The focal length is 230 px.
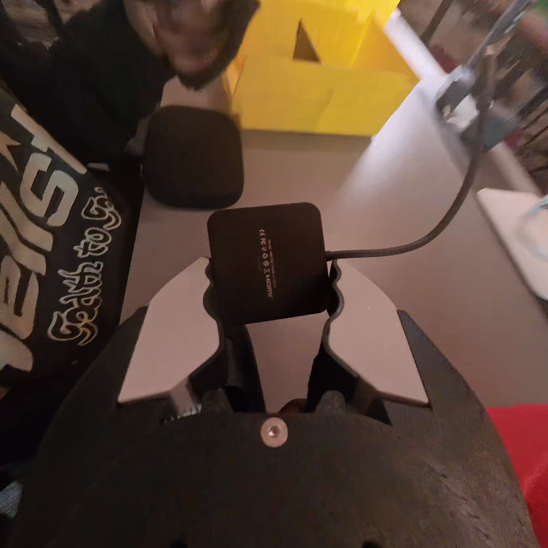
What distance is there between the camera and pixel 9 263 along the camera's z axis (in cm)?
19.4

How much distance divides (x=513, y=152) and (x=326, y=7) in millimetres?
2744

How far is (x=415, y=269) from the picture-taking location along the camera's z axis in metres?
0.327

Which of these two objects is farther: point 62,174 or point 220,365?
point 62,174

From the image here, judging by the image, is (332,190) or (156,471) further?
(332,190)

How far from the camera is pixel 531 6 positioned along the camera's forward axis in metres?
1.562

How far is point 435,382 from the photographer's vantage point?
64mm

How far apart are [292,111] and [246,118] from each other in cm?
7.4

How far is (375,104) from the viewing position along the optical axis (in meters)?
0.377

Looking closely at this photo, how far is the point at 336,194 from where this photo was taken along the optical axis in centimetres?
35.9

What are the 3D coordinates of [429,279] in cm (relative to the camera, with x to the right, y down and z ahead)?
(22.1, 0.7, 32.5)

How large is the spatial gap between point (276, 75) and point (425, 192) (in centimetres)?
30.8

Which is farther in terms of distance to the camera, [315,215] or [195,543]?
[315,215]

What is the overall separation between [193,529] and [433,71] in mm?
1040

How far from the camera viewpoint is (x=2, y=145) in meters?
0.193

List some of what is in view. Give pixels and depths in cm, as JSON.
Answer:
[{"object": "red bin", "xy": [522, 450], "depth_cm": 15.9}, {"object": "counter", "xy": [385, 213], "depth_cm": 36.4}, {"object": "thin black lead", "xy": [430, 237], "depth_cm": 16.2}, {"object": "black switch", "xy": [267, 261], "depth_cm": 12.1}, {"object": "yellow box", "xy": [320, 89], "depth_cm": 33.7}]

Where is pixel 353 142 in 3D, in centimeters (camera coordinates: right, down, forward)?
(14.9, -24.5, 42.8)

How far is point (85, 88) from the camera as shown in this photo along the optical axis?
0.234 metres
